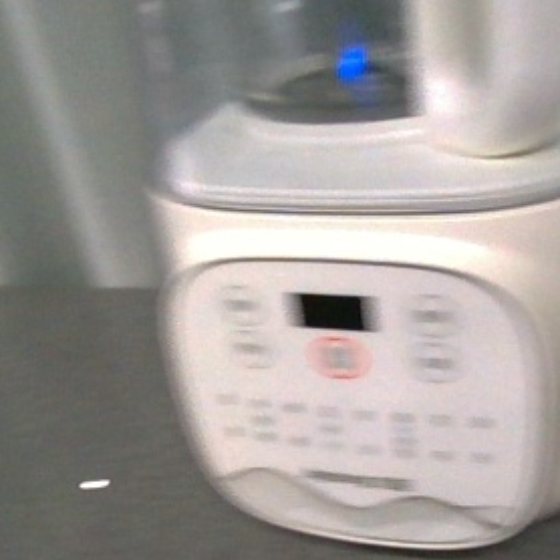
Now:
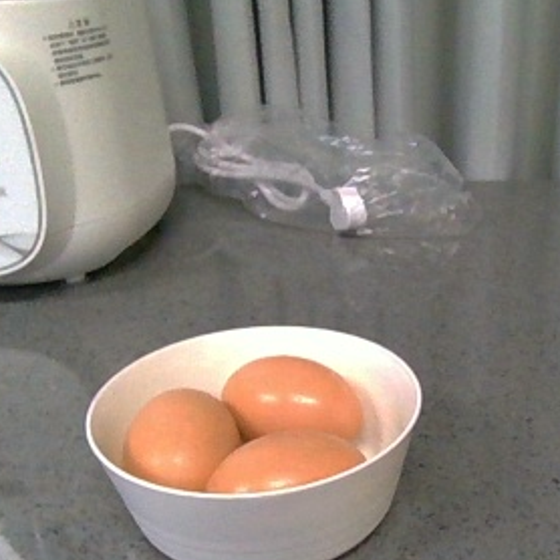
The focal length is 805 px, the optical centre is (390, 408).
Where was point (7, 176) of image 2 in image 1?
[495, 441]
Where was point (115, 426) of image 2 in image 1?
out of view
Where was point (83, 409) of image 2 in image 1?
out of view
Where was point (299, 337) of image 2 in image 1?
out of view
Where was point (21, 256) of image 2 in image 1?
[490, 531]
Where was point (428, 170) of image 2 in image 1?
out of view
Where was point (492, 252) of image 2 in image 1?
out of view
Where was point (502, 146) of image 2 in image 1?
out of view
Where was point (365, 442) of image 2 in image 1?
out of view
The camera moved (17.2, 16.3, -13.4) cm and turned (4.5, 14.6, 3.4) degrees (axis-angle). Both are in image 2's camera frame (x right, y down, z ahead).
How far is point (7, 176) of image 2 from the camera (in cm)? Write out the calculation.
In image 1: (495, 441)
Lens distortion: small
Corrected for the turn = (495, 441) rotated by (-4.5, -14.6, -3.4) degrees = (292, 505)
Shift in y = 505 − 176 = 329 px
Pixels from centre = 505 − 408 = 97 px
Depth = (focal length × move down − pixels from centre × move ahead) ÷ shift = (805 × 16.3 − 97 × (-13.4)) ÷ 329 = (13121.5 − (-1299.8)) ÷ 329 = 14421.3 ÷ 329 = 43.8 cm
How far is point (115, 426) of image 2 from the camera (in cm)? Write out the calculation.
In image 1: out of view, so can't triangulate
Estimated depth ≈ 29.0 cm
